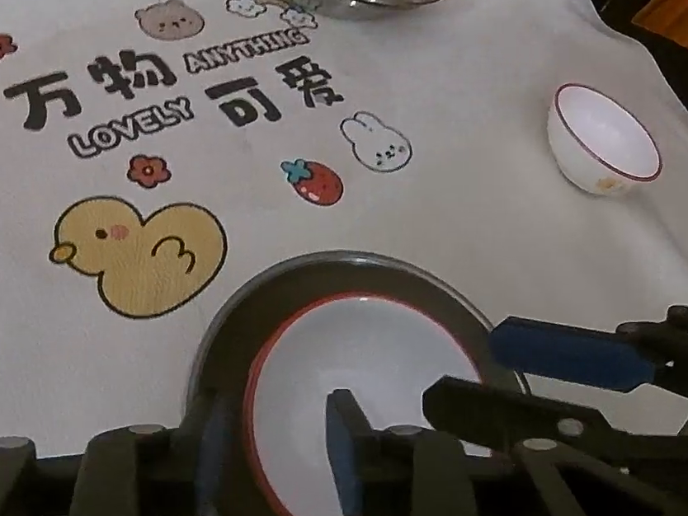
Looking at this picture, how long is the yellow duck at [151, 264] (cm)? 6.9 centimetres.
